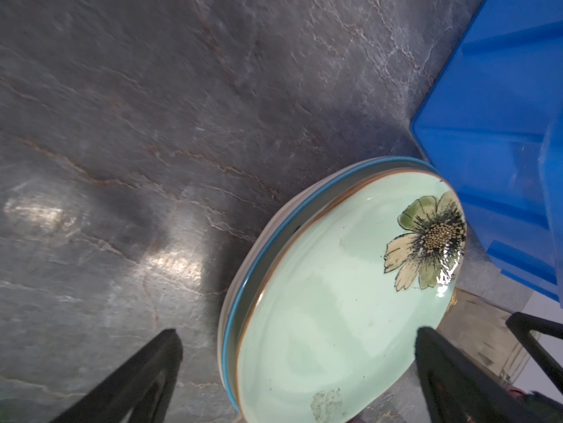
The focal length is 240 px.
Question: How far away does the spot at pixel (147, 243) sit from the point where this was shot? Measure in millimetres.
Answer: approx. 126 mm

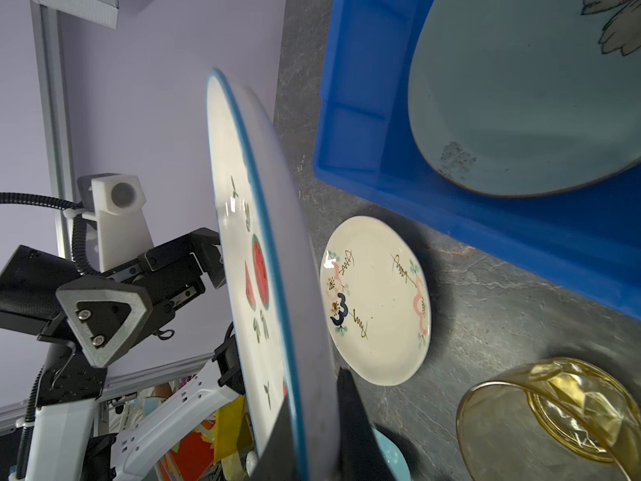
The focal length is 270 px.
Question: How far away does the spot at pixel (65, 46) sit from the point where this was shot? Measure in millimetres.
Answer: approx. 440 mm

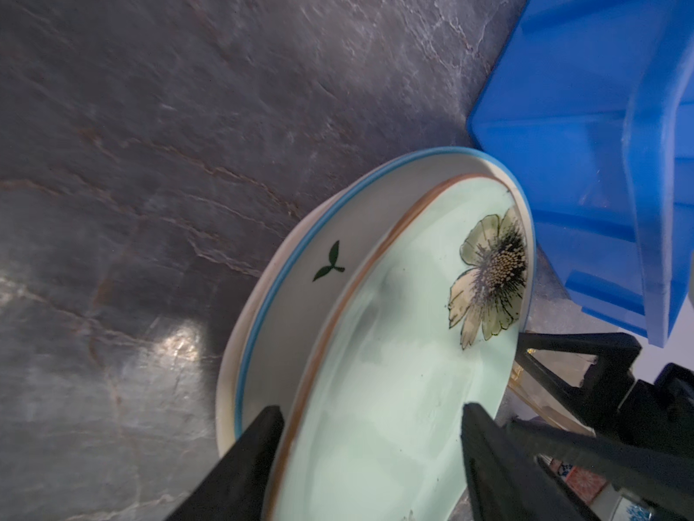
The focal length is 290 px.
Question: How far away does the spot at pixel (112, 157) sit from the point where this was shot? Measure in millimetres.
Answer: approx. 99 mm

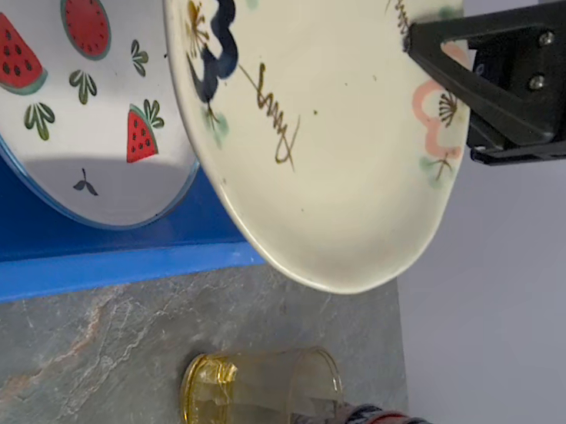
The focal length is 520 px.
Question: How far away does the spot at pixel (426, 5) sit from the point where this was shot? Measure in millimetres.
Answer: approx. 291 mm

